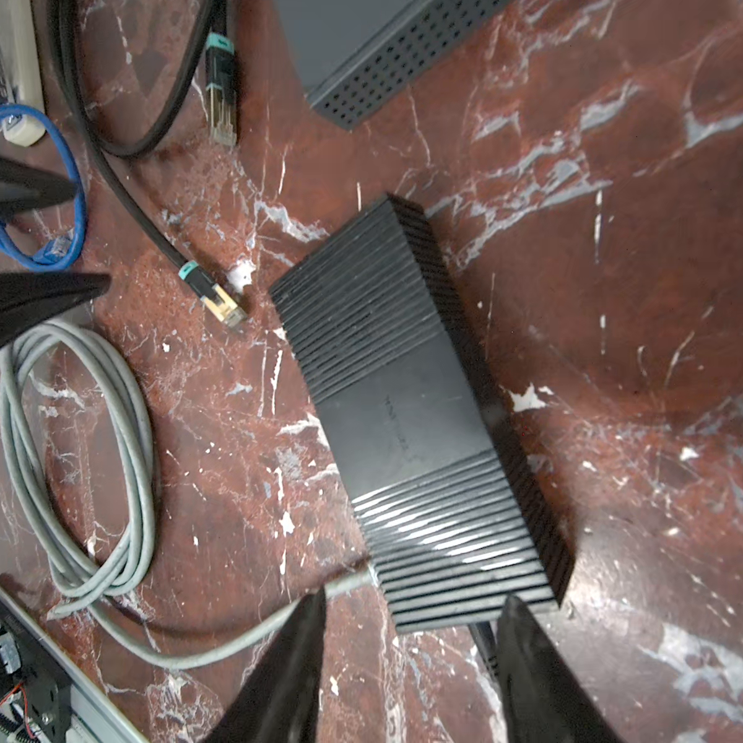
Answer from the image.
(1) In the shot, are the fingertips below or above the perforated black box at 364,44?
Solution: Below
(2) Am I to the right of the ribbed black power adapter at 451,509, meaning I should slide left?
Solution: No
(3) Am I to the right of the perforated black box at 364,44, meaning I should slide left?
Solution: Yes
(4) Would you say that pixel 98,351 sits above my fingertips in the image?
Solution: Yes
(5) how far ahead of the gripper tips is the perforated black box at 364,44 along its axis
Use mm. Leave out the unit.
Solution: 114
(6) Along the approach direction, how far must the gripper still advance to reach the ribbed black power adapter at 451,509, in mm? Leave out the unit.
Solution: 48
